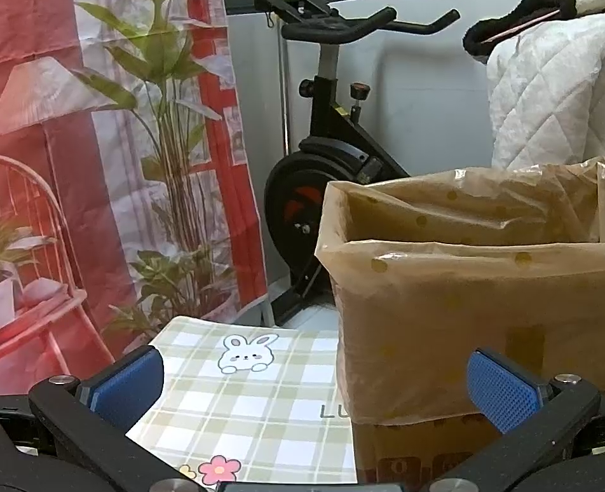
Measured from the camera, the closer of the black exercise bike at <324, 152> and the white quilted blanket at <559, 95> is the white quilted blanket.
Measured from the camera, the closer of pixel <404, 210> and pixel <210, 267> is pixel <404, 210>.
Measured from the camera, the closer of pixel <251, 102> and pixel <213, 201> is pixel <213, 201>.
